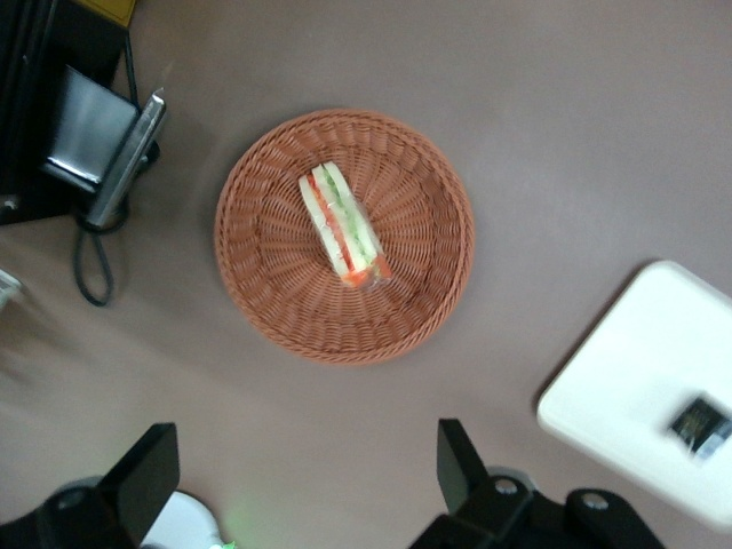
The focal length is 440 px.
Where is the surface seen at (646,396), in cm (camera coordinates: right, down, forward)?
(38.1, 15.9, 60.4)

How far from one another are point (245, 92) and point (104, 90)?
144 millimetres

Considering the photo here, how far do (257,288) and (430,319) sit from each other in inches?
8.42

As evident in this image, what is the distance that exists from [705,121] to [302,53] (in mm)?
473

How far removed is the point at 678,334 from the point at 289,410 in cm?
53.2

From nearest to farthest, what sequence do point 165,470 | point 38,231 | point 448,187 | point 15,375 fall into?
point 165,470, point 448,187, point 38,231, point 15,375

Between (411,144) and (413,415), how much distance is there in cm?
36.5

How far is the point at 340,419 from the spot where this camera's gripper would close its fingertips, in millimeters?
482

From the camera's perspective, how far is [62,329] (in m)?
0.60

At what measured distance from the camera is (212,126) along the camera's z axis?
524 millimetres

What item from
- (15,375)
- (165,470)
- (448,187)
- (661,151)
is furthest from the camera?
(15,375)

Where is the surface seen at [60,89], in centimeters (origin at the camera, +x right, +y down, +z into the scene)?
(-30.8, -19.0, 43.9)

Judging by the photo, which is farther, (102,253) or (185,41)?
(102,253)

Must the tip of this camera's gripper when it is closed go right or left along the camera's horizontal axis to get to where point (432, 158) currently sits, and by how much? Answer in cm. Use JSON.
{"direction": "right", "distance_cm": 8.1}

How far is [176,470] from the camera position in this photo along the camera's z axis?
0.14 m

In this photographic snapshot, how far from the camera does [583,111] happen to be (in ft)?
1.68

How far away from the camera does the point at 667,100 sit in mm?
508

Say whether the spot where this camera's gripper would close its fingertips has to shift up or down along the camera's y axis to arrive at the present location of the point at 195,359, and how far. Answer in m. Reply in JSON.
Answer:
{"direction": "down", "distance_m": 0.056}

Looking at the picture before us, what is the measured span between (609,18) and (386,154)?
286 millimetres

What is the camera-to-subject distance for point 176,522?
2.064 ft

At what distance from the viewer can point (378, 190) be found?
0.53m

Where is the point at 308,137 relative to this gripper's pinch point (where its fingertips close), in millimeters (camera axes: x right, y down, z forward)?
(-56, -211, 331)

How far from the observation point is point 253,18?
1.621ft

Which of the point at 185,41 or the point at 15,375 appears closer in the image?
the point at 185,41

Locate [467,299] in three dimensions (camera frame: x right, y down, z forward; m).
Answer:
(0.127, 0.024, 0.574)

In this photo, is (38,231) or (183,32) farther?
(38,231)

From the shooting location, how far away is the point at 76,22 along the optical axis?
0.41m
